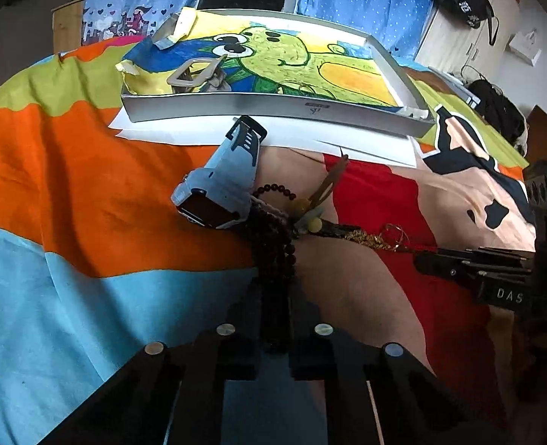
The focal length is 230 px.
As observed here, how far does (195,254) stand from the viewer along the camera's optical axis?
0.121m

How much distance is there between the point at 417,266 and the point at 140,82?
0.312 m

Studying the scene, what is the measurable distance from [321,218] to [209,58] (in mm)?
196

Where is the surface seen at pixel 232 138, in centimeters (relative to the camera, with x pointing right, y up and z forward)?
(-2.6, 5.3, 13.8)

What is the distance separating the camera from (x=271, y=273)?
0.118 m

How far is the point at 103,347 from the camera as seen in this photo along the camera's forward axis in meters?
0.073

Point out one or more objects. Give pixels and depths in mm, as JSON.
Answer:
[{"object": "grey tray", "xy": [278, 107], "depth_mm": 193}]

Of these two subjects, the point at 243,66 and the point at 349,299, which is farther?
the point at 243,66

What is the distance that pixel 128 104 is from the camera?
0.160 metres

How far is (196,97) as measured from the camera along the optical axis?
0.169 meters

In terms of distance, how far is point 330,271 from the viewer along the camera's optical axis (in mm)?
137

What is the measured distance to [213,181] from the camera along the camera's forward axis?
0.391 ft

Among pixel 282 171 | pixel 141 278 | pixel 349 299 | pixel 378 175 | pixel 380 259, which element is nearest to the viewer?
pixel 141 278

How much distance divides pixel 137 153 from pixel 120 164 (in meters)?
0.017

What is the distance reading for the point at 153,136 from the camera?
0.178 metres

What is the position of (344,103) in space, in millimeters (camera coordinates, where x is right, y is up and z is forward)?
(66, 110, 189)

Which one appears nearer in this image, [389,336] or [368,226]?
[389,336]

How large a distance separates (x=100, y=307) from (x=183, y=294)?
4.6cm
